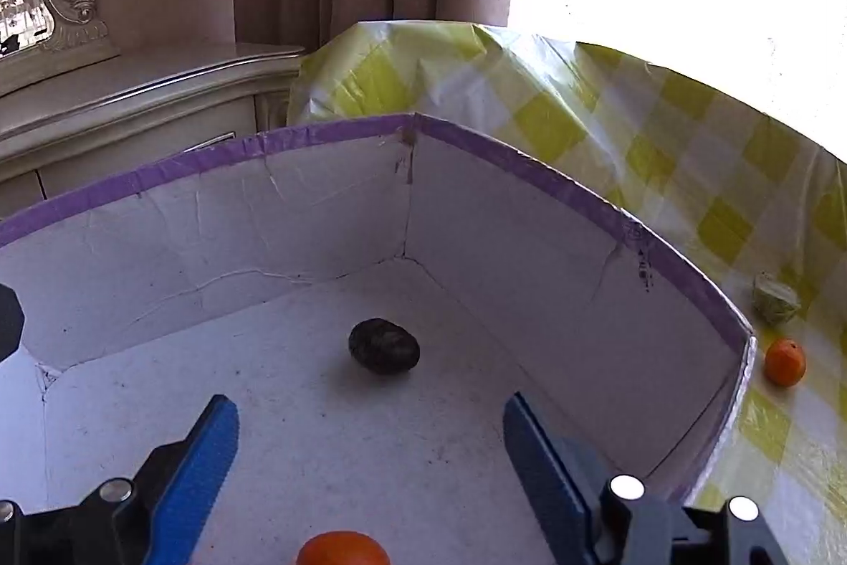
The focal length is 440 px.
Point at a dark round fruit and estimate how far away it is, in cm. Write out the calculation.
Location: (383, 346)
Edges: (351, 331), (416, 364)
Span in the image = √((416 - 351)² + (364 - 331)²) = 73 px
Physical span ≈ 4.2 cm
Distance = focal length × physical span / span in the image = 440 × 4.2 / 73 = 25.3 cm
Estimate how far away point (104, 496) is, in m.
0.066
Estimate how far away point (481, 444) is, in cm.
22.6
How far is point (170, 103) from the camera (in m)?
0.411
